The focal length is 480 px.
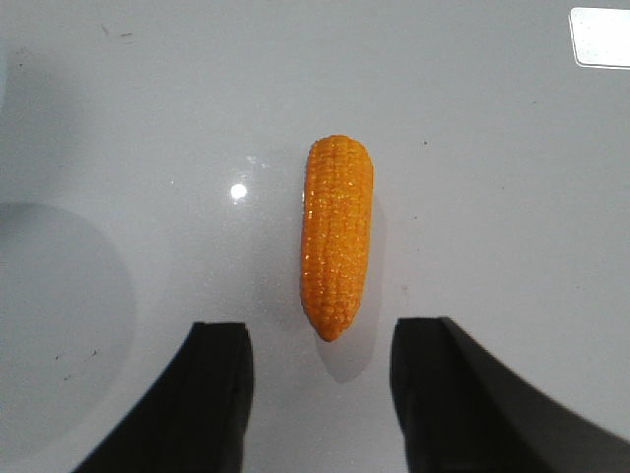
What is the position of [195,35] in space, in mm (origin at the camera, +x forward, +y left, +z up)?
(431, 103, 167)

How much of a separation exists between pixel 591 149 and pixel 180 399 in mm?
367

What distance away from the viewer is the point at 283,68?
1.342 ft

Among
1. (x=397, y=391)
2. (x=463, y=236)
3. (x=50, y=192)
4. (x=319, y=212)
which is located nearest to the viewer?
(x=397, y=391)

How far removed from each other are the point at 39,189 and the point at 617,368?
15.90 inches

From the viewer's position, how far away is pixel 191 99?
39.8 centimetres

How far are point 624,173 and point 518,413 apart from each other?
34.1 centimetres

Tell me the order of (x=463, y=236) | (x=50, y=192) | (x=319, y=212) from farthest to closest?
1. (x=50, y=192)
2. (x=463, y=236)
3. (x=319, y=212)

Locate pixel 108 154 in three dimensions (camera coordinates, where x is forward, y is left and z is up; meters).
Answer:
(0.375, 0.156, 0.054)

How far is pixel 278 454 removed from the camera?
0.901 ft

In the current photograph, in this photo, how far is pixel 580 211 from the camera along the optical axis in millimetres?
336

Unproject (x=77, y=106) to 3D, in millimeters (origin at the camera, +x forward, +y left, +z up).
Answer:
(398, 191, 96)

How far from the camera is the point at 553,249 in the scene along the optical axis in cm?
32.4

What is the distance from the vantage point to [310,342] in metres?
0.303

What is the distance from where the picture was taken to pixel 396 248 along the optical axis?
32.9 centimetres

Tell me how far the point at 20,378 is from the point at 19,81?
0.833 feet

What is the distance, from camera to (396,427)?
279 mm

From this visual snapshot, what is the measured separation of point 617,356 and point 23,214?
40.4cm

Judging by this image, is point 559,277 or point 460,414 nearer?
point 460,414

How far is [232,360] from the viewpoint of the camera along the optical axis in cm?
9.2

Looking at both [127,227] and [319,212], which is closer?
[319,212]

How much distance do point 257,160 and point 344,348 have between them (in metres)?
0.155

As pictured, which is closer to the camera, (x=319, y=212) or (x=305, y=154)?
(x=319, y=212)
